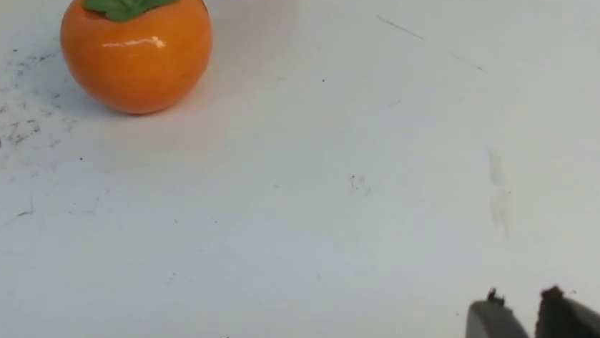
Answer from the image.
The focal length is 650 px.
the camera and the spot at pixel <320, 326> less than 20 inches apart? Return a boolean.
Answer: true
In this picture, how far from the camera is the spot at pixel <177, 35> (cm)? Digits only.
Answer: 34.1
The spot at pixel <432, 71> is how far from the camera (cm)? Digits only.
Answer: 39.5
